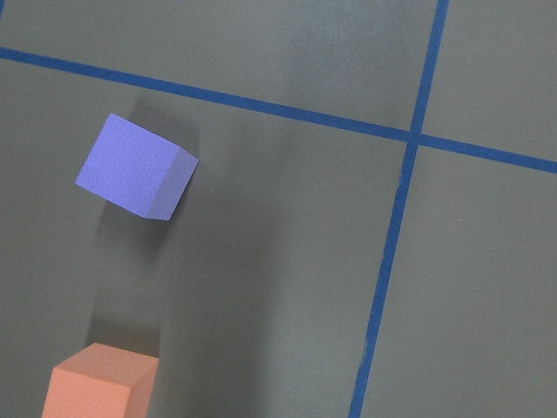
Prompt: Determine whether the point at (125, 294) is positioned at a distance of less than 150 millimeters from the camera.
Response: no

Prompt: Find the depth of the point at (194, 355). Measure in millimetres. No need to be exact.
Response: 357

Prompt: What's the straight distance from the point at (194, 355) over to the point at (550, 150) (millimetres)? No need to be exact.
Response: 366

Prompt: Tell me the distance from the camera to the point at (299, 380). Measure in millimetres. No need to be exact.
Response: 354

